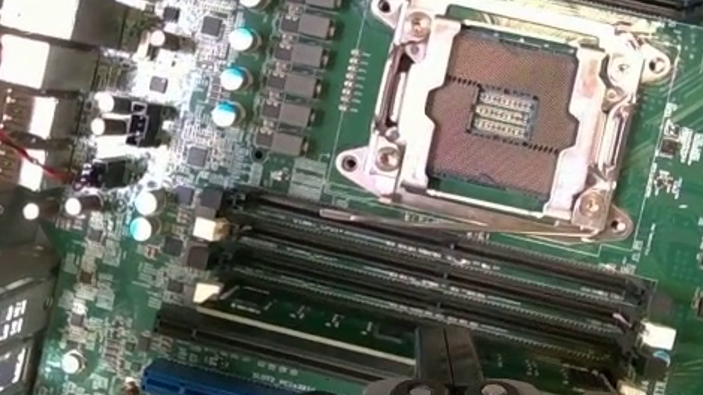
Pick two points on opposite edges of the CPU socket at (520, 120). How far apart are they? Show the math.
True span ≈ 8.3 cm
Edges: (380, 89), (624, 144)
Span in the image = √((624 − 380)² + (144 − 89)²) = 250 px
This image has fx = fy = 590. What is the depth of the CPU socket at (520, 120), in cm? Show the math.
Distance = focal length × true span / span in the image = 590 × 8.3 / 250 = 19.6 cm
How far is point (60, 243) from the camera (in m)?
0.213
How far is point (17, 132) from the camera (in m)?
0.198
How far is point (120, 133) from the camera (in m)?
0.208
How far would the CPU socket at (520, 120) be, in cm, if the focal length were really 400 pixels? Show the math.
Distance = focal length × true span / span in the image = 400 × 8.3 / 250 = 13.3 cm
